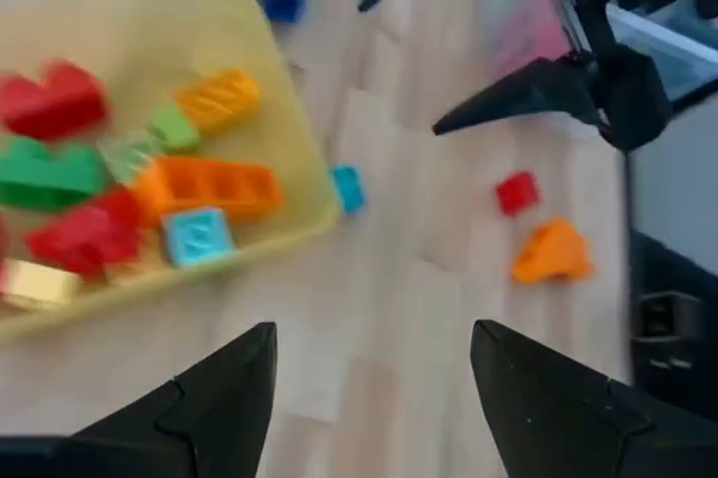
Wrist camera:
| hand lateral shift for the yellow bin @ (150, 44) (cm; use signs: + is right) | -15.9 |
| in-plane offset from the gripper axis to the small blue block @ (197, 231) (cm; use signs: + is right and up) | [-10.0, -2.7] |
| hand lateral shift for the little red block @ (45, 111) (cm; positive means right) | -19.8 |
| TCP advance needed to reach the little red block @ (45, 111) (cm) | 20.9 |
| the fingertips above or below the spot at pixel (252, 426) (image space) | above |
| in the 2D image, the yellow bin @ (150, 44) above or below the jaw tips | above |
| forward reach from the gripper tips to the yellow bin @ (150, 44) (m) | 0.298 |
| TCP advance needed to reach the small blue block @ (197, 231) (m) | 0.181 |
